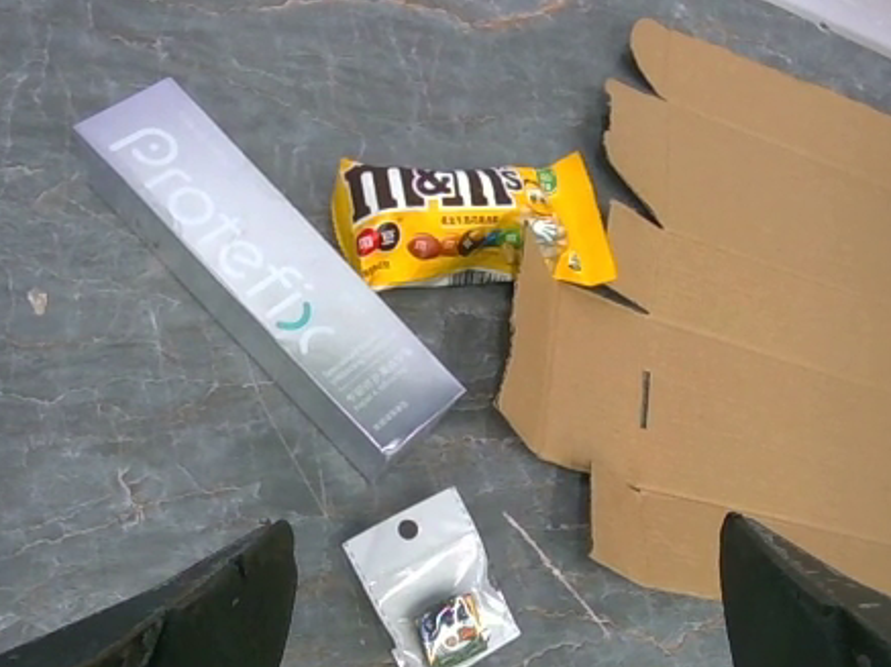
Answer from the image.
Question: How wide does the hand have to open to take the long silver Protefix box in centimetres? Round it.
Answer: approx. 5cm

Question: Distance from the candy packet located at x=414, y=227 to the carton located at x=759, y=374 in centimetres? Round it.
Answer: approx. 19cm

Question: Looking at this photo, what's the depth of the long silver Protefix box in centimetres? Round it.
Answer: approx. 30cm

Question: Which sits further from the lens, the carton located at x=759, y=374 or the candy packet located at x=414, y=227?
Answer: the carton

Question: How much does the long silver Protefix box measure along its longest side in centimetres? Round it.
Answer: approx. 17cm

